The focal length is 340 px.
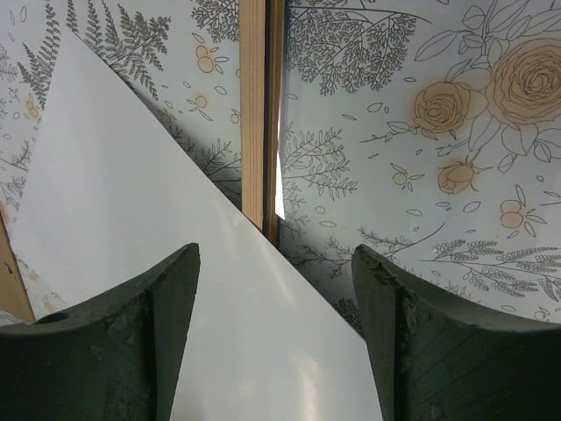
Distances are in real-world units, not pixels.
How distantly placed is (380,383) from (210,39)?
202 mm

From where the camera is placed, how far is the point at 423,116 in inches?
7.22

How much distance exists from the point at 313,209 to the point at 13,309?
0.480 meters

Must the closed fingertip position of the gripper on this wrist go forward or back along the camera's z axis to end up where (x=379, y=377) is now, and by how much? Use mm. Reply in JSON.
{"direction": "back", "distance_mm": 37}

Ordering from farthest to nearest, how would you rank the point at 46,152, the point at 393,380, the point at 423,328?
the point at 46,152
the point at 393,380
the point at 423,328

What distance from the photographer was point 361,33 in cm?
17.8

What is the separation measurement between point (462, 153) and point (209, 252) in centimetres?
18.3

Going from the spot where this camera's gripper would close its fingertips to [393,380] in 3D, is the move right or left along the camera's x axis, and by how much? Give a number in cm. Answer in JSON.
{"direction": "right", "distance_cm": 3.5}

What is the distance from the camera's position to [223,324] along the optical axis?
1.010 feet

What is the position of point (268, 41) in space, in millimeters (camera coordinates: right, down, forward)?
(-6, -91, 182)

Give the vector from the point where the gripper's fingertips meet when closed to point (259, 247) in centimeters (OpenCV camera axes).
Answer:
(-1.2, 0.7, 8.7)

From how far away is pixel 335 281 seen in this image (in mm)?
252

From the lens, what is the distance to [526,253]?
19.4 centimetres

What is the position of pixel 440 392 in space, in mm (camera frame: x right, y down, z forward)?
(34, 38, 72)

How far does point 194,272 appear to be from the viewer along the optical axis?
0.142 meters

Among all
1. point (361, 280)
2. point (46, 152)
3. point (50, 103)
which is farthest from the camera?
point (46, 152)

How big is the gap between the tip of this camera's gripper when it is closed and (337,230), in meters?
0.093

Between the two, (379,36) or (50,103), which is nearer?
(379,36)

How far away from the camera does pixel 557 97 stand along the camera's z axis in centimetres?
15.9

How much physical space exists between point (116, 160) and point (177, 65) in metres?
0.103

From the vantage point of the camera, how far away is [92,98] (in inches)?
10.33

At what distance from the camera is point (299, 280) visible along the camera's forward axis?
0.777ft

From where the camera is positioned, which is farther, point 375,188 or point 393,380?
point 375,188

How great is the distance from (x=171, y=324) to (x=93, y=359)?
4.7cm

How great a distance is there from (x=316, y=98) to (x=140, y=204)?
0.555 feet

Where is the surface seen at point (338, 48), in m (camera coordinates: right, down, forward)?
(0.032, -0.088, 0.184)

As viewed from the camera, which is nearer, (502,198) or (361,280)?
(361,280)
